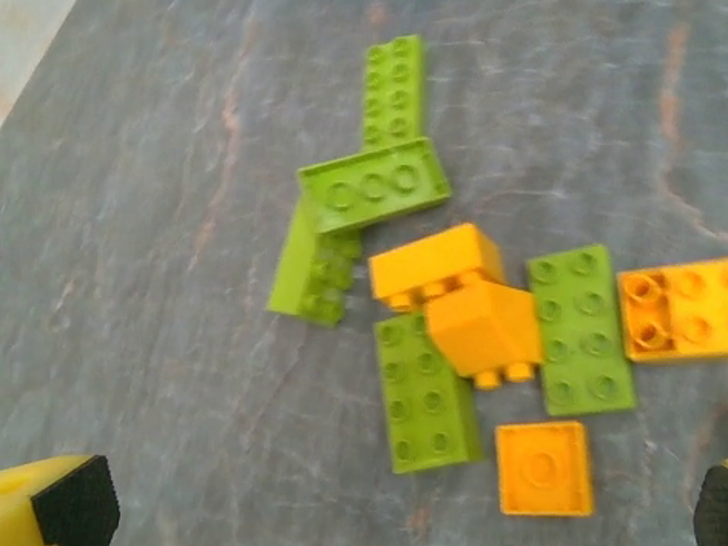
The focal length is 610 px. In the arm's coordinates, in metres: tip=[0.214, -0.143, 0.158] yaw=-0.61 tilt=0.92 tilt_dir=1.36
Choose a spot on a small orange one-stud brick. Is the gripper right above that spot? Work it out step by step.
Small orange one-stud brick: at (542, 458)
Going straight down, the gripper lands at: (607, 491)
Error right in the image ≈ -0.020 m
Error up in the image ≈ 0.011 m
Image right, in the arm's axes = (cos(yaw), sin(yaw)) = (cos(-0.61), sin(-0.61)) = (0.820, -0.573)
Image up, in the arm's axes = (-sin(yaw), cos(yaw)) = (0.573, 0.820)
Move = error right × image right + error up × image up = -0.020 × (0.820, -0.573) + 0.011 × (0.573, 0.820) = (-0.010, 0.020) m
Goal = tip + move = (0.214, -0.143) + (-0.010, 0.020) = (0.204, -0.123) m
Length of the move = √((-0.010)² + 0.020²) = 0.022 m
Lined up (within 0.02 m)? 0.022 ≥ 0.02, so no
